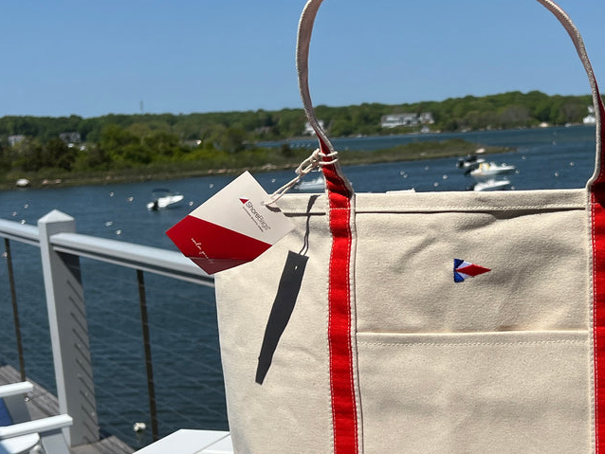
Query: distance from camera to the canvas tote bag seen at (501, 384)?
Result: roughly 84.4 cm
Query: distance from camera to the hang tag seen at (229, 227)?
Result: roughly 85.8 cm
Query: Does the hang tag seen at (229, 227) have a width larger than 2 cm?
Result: yes
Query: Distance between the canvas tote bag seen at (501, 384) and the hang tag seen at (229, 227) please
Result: roughly 23.8 cm
